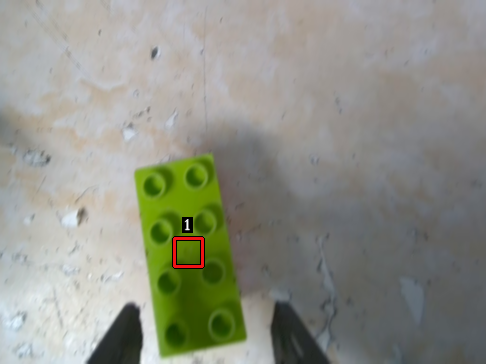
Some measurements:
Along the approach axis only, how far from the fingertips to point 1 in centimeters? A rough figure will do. 2
